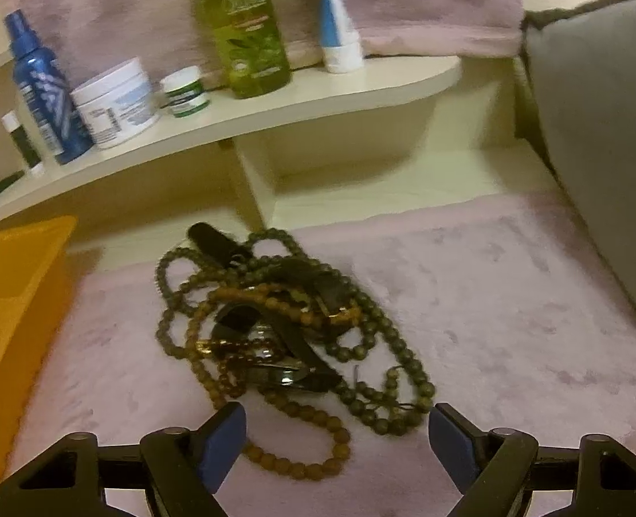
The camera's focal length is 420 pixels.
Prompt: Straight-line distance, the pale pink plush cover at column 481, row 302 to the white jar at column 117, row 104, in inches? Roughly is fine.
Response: 12 inches.

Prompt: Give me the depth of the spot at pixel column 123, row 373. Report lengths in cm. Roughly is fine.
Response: 26 centimetres.

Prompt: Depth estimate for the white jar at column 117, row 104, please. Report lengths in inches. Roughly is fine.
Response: 12 inches.

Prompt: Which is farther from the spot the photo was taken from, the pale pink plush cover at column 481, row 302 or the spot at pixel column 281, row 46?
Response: The spot at pixel column 281, row 46.

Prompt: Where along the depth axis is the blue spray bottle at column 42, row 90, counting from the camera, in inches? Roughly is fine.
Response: 11 inches.

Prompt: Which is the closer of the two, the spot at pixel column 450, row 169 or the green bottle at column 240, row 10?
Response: The green bottle at column 240, row 10.

